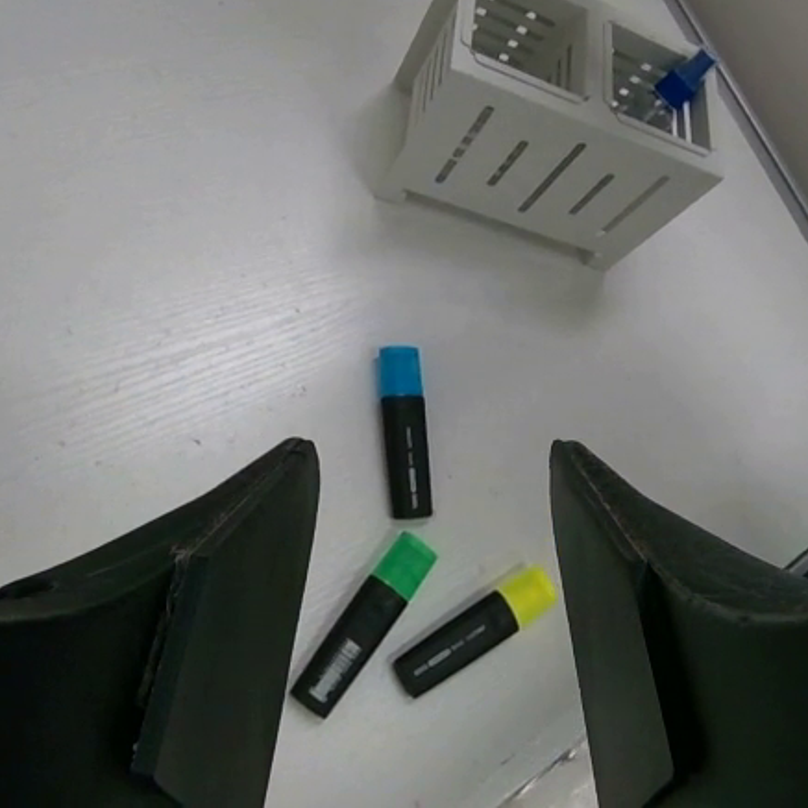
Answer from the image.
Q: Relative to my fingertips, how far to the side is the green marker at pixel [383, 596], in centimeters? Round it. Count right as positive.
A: -3
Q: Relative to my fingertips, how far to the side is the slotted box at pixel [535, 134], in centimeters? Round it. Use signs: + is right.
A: +5
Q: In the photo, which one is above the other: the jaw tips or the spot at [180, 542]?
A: the jaw tips
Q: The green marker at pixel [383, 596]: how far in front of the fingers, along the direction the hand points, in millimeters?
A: 71
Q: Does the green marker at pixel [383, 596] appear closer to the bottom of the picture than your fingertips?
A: yes
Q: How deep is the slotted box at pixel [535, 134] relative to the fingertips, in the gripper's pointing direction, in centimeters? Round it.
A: 29
